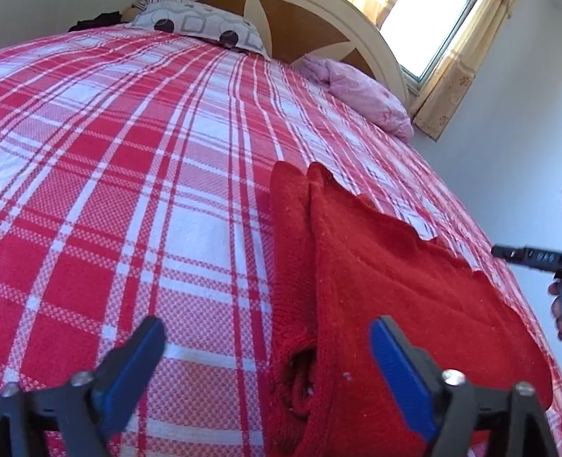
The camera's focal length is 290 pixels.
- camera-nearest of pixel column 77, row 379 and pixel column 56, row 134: Pixel column 77, row 379.
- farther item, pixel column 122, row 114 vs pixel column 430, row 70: Pixel column 430, row 70.
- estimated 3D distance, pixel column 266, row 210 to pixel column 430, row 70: 76 inches.
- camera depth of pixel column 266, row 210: 9 inches.
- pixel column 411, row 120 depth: 64 inches.
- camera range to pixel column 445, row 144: 68 inches.
